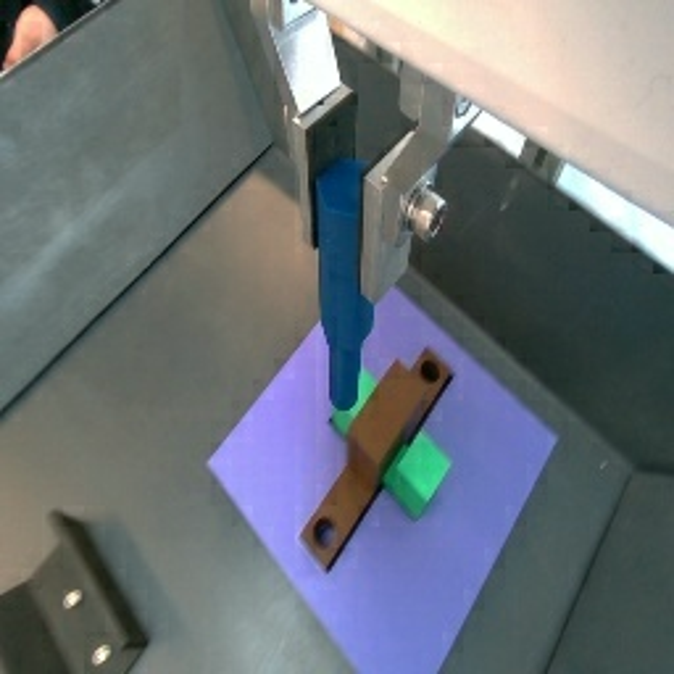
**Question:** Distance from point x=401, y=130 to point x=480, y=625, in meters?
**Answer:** 0.37 meters

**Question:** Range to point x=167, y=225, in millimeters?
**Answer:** 531 millimeters

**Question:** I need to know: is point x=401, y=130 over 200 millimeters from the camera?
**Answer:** yes

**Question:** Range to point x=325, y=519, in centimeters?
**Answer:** 35 centimeters

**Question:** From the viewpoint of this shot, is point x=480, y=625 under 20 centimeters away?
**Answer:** no

